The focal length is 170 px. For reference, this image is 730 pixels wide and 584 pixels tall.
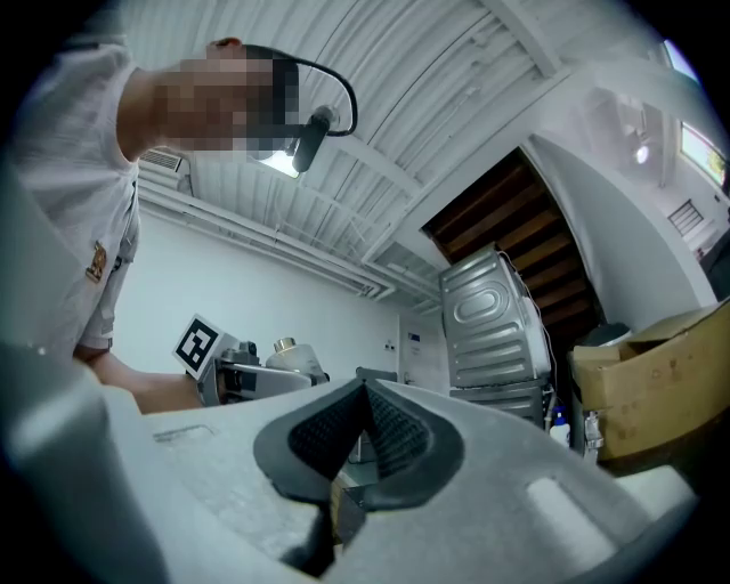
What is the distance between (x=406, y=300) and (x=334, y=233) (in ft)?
6.20

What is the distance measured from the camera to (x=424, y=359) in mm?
2892

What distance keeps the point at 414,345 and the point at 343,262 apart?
1.88m

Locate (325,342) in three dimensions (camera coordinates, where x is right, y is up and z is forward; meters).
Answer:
(-0.525, -0.664, 2.135)

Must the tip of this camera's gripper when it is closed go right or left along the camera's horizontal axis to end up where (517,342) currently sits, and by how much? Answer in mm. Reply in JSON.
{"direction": "right", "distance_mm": 755}

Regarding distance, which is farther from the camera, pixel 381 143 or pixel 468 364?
pixel 381 143

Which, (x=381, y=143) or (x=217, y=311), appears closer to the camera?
(x=381, y=143)

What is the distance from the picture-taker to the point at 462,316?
1009mm

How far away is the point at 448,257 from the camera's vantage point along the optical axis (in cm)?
184.9

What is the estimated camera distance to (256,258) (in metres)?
2.12

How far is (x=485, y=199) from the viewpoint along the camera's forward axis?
135.3cm

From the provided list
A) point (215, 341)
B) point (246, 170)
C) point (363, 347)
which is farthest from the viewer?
point (363, 347)

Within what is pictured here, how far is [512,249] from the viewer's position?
4.735 ft

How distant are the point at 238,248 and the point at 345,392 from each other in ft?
8.88

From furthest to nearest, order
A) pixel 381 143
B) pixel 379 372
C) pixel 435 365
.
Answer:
pixel 435 365 > pixel 379 372 > pixel 381 143

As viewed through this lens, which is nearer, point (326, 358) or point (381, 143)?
point (381, 143)

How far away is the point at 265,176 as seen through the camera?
1.52 metres

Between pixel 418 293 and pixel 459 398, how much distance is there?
236.5 centimetres

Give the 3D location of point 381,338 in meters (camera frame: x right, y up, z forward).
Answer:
(0.235, -0.734, 2.626)

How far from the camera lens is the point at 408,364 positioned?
2.67 m

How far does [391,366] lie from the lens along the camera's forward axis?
8.158 ft

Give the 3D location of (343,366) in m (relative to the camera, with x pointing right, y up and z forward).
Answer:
(-0.291, -0.977, 2.113)

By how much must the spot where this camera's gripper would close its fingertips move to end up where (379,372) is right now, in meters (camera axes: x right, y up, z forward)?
(0.178, -1.032, 2.065)

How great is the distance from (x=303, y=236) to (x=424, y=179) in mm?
1693

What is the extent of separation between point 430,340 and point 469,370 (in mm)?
2481

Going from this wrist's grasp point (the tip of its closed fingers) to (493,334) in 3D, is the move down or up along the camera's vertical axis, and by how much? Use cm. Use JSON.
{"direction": "down", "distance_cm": 18.4}

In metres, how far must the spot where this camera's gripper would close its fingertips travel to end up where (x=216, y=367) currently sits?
0.16
